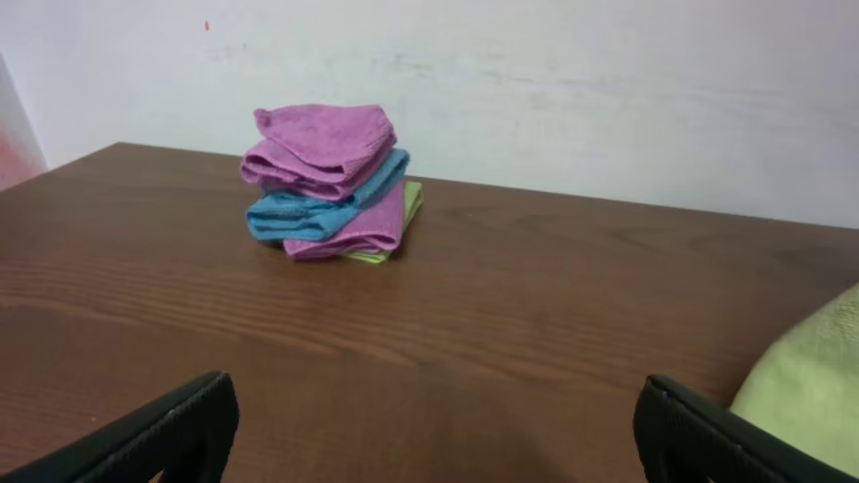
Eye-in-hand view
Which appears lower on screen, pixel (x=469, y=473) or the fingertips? Pixel (x=469, y=473)
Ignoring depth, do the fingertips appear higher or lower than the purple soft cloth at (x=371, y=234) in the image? Lower
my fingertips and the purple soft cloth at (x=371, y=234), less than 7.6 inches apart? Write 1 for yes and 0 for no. 0
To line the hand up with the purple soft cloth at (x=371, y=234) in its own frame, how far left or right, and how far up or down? 57 millimetres to the left, then 101 millimetres down
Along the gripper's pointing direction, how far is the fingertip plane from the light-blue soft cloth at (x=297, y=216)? 303 millimetres
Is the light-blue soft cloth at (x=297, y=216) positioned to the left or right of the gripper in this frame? Left
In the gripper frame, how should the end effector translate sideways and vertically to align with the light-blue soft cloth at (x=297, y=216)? 125 millimetres to the left, then 85 millimetres down
